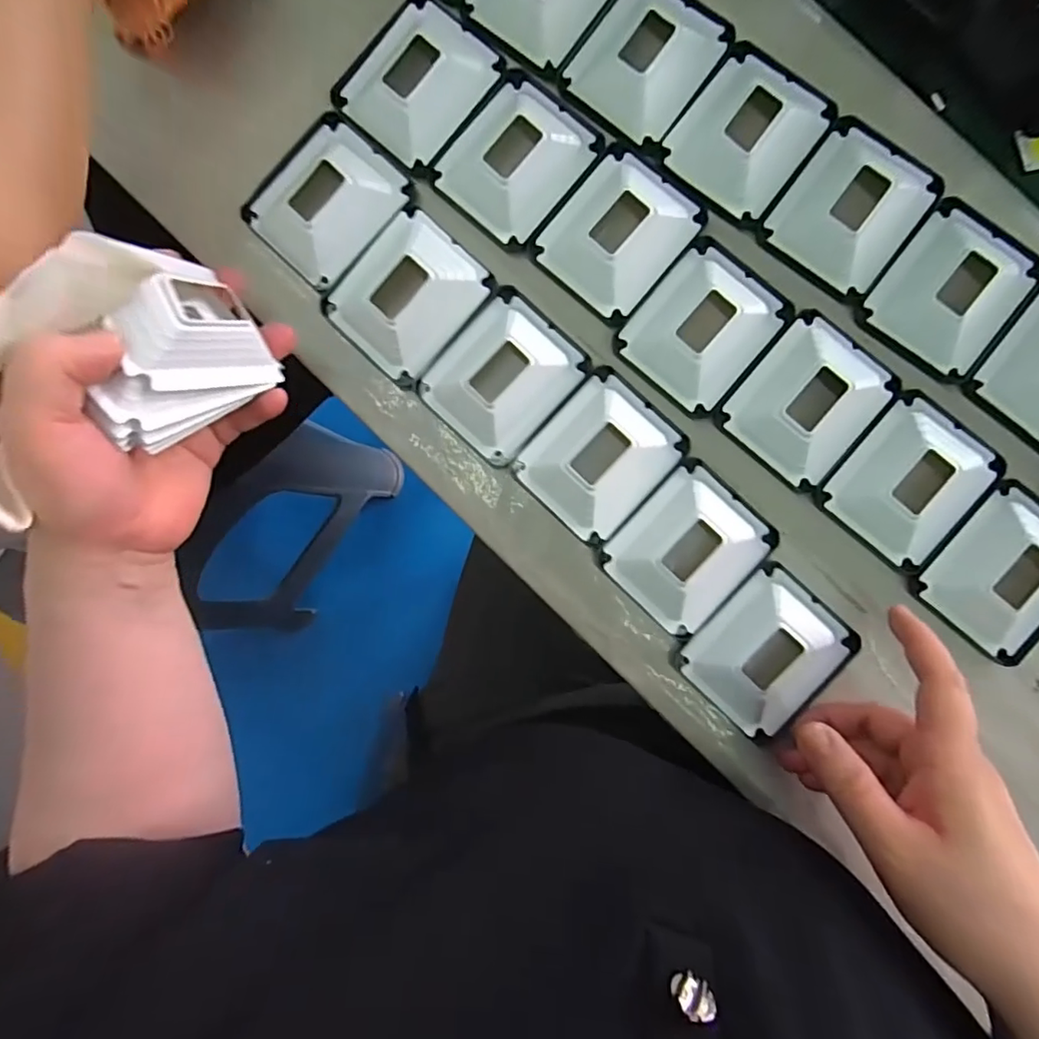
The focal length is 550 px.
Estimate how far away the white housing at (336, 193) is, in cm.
29.7
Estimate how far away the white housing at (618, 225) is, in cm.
29.1
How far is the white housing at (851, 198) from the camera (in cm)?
28.9
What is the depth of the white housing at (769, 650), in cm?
29.2
